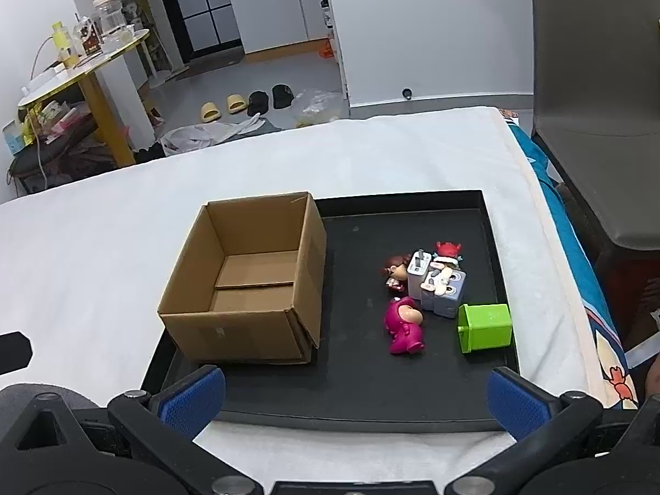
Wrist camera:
Of the grey chair near (606, 91) and the black tray near (486, 222), which lies nearer to the camera? black tray
What's the green cube near (486, 327)'s width (metres)? 0.057
What depth would a depth sensor at the camera report for the green cube near (486, 327) (metres)? 0.387
If you measured straight from the white plug near (418, 280) to the black tray near (486, 222) with a ruler, what would you get (metres)? 0.156
